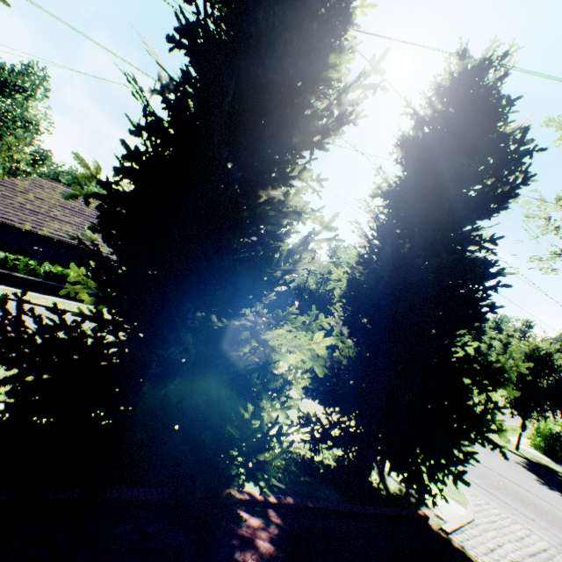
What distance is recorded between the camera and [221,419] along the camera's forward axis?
3508 millimetres

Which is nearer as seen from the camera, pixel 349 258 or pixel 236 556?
pixel 236 556

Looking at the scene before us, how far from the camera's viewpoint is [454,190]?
693 cm

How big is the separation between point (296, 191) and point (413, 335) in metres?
4.60

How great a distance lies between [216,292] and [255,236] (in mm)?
1189

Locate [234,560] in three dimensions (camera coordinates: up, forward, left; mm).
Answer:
(-3209, 3225, 529)

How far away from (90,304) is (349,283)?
5.68 metres

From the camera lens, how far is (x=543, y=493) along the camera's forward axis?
34.8ft

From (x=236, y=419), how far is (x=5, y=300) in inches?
128

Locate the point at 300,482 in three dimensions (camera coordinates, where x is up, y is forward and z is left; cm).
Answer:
(-424, 591, -42)

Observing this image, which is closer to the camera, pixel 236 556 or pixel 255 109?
pixel 236 556

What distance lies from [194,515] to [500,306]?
669 centimetres

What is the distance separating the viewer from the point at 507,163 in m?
6.36

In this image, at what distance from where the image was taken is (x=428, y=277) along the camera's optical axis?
6285mm

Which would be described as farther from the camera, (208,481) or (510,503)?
(510,503)

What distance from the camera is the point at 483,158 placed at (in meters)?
6.81

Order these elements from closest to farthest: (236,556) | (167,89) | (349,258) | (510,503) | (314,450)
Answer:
1. (236,556)
2. (167,89)
3. (314,450)
4. (510,503)
5. (349,258)

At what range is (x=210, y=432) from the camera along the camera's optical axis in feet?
11.9

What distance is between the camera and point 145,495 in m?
3.42

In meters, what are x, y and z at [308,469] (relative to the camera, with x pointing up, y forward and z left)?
(-4.54, 6.77, -0.67)

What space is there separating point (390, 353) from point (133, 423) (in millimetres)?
6419

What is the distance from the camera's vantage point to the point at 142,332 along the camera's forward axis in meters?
5.04

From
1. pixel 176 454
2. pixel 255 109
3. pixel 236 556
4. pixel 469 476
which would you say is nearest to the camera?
pixel 236 556
